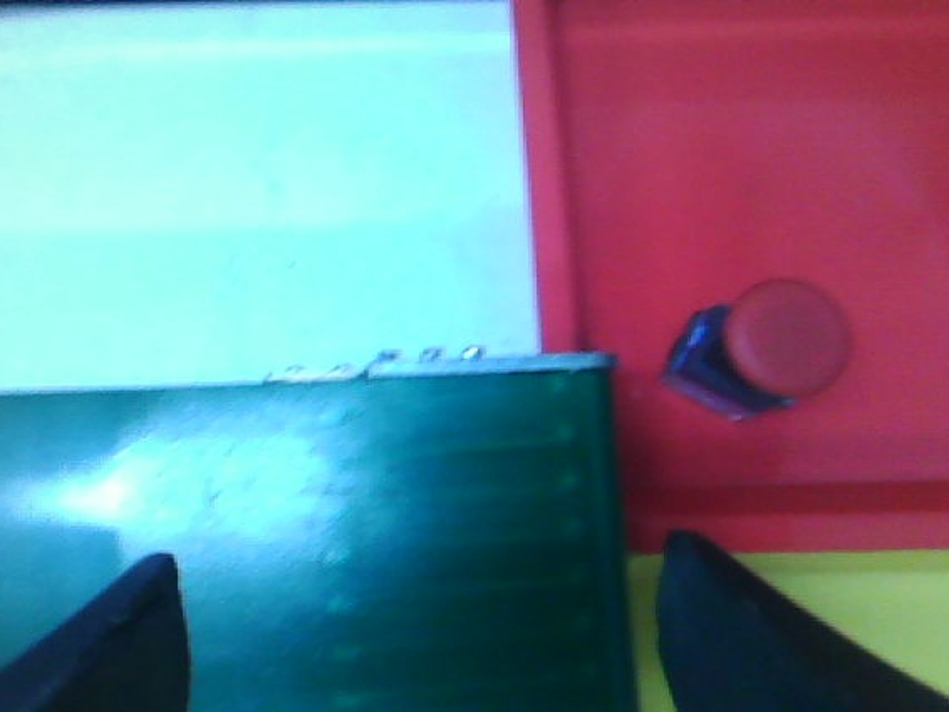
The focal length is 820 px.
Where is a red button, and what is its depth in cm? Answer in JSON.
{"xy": [785, 330], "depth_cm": 25.5}
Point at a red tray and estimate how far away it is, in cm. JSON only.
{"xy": [723, 146], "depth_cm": 34.4}
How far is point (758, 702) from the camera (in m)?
0.086
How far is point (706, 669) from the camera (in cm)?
9.9
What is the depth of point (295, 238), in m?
0.340
